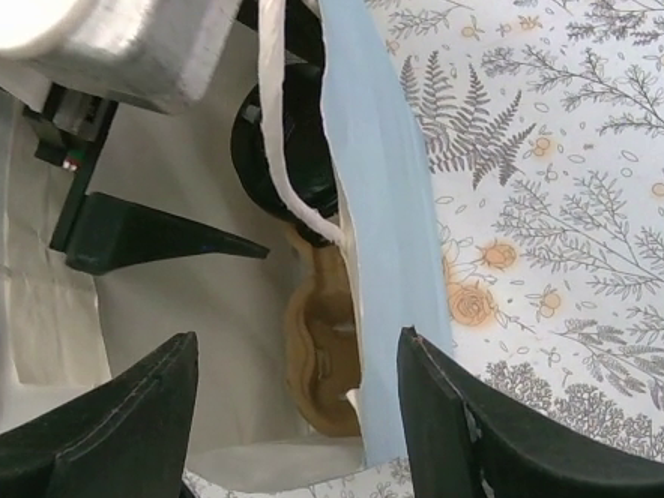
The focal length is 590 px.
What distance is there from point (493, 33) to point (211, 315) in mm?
299

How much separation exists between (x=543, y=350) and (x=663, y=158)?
14.6 cm

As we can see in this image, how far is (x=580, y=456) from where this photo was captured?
0.074 meters

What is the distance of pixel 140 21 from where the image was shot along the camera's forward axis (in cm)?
9.4

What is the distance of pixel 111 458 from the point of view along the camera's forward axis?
0.082 meters

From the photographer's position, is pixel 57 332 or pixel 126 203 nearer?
pixel 126 203

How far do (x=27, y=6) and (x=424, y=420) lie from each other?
0.104 metres

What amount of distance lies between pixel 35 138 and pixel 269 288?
18.3 cm

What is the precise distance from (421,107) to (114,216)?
12.51 inches

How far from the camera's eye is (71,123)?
0.536ft

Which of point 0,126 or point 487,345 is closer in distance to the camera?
point 0,126

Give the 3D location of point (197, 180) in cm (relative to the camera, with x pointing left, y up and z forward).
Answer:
(7.2, 3.7, 31.5)

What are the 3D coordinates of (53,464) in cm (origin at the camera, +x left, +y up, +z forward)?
(3.3, -2.5, 6.7)

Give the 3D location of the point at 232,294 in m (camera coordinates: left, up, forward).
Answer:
(0.056, -0.026, 0.330)

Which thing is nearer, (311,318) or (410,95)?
(311,318)

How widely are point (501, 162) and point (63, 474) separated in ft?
1.295

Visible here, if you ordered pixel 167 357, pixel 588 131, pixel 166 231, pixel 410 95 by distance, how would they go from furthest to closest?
1. pixel 410 95
2. pixel 588 131
3. pixel 166 231
4. pixel 167 357

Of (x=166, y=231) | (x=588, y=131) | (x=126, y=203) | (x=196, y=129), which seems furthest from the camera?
(x=588, y=131)

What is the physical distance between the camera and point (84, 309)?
0.724ft

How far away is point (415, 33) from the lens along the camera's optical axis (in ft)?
1.524

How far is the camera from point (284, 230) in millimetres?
381

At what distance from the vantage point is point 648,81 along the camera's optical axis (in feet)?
1.323

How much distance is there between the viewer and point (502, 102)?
0.431 m
